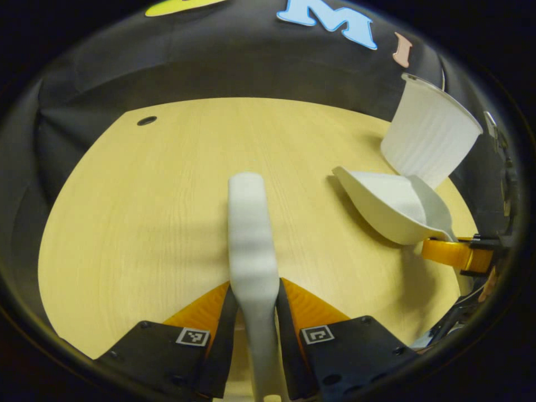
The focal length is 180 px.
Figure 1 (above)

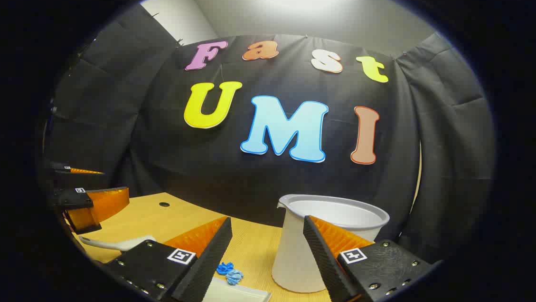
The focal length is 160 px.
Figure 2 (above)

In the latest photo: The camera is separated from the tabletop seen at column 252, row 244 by 38.2cm.
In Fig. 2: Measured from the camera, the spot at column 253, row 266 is 27.2cm away.
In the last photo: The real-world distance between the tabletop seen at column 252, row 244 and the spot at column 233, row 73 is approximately 72.2cm.
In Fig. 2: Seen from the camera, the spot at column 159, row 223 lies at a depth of 33.6cm.
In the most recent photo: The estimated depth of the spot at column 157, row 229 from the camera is 30.4cm.
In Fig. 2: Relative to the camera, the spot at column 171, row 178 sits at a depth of 61.7cm.
